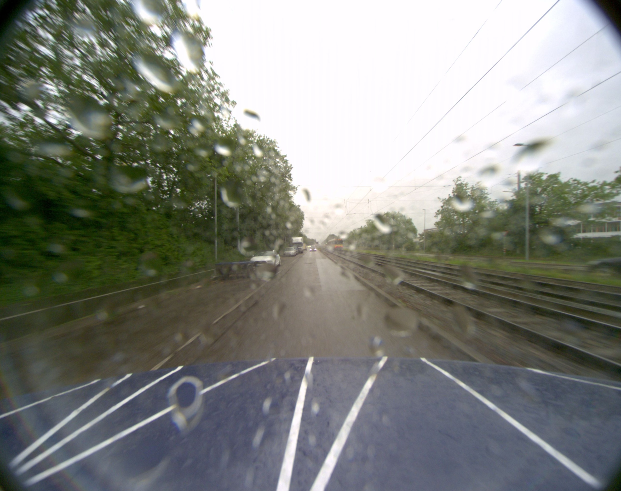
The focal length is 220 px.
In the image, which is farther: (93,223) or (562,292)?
(93,223)

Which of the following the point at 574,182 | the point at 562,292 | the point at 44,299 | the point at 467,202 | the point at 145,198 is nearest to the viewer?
the point at 44,299

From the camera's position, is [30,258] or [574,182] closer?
[30,258]

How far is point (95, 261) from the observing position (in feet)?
26.9

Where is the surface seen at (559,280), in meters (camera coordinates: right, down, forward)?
(9.73, 1.26, 8.57)

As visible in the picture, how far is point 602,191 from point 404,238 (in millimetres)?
52514

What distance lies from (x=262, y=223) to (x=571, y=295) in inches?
1375

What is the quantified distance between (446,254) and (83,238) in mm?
48961

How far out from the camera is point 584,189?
26548 millimetres

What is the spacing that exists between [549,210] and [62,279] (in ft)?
127

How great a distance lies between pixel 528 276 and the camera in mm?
9795

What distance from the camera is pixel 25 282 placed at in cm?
668

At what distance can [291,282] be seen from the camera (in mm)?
10363

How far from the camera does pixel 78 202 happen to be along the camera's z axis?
8.39 metres

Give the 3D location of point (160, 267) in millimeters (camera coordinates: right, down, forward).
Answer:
(-8882, 1160, 12769)

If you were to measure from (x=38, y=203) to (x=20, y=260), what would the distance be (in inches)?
98.5

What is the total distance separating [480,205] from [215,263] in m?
37.8

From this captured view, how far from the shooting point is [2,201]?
586 centimetres

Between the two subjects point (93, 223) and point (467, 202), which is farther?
point (467, 202)

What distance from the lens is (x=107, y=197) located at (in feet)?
29.7

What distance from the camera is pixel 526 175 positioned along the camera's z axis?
28369mm

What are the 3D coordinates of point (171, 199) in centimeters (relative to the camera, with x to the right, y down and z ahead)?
(-1104, -383, 1717)

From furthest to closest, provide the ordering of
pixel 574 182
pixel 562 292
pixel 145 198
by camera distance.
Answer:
pixel 574 182 > pixel 145 198 > pixel 562 292
